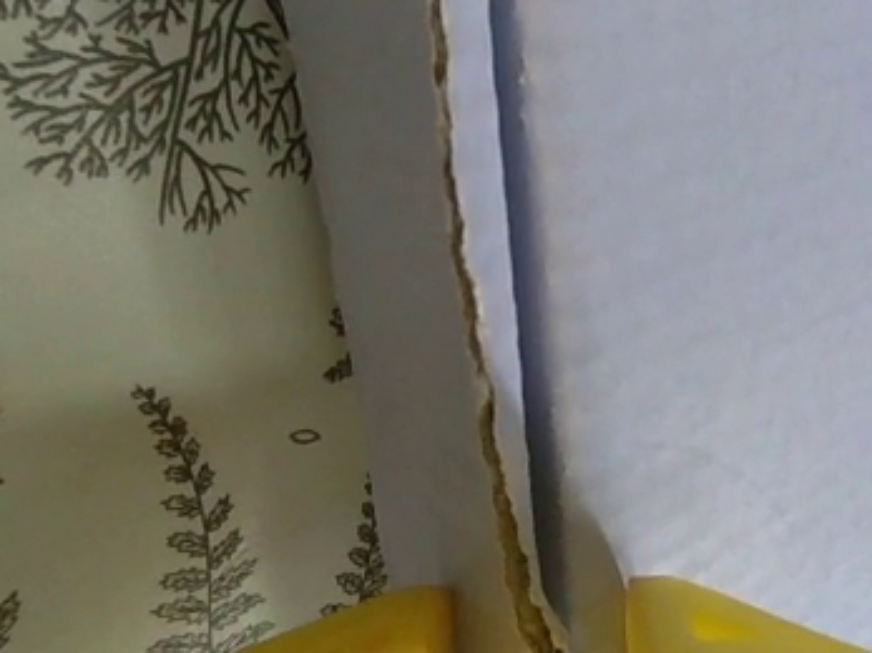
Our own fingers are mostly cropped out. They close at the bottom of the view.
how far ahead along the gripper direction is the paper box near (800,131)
about 0.022 meters
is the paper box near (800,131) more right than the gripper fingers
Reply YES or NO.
YES
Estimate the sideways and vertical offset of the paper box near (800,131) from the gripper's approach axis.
right 0.025 meters and up 0.043 meters
